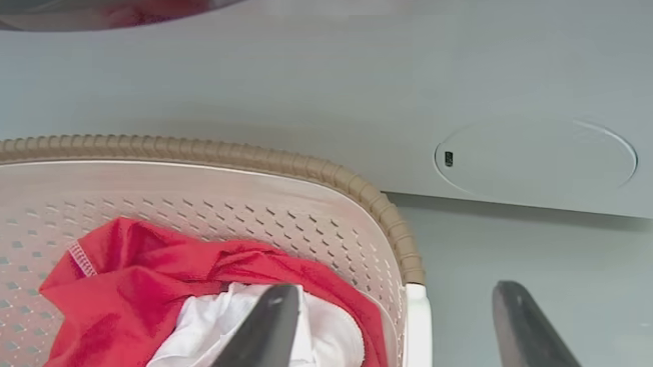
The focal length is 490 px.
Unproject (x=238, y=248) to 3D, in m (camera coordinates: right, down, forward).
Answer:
(-0.049, 0.038, 0.292)

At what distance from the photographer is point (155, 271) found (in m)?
0.28

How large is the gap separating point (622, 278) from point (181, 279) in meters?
0.28

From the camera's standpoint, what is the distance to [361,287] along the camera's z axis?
27.4 centimetres

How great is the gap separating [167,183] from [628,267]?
0.30 meters

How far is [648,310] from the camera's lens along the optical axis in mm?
294

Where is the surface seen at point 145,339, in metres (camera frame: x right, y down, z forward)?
(-0.095, 0.083, 0.270)

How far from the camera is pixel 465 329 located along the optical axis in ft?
1.06

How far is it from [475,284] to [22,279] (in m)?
0.28

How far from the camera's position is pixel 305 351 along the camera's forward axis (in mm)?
243

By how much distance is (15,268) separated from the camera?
0.31m

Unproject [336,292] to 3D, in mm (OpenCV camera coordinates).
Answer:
(5, 59, 270)

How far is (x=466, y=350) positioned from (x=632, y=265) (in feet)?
0.43

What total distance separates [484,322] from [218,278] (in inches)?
6.99

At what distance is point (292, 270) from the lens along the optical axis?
0.28 meters

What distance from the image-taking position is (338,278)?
0.900ft

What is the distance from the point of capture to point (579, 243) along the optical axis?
0.33m
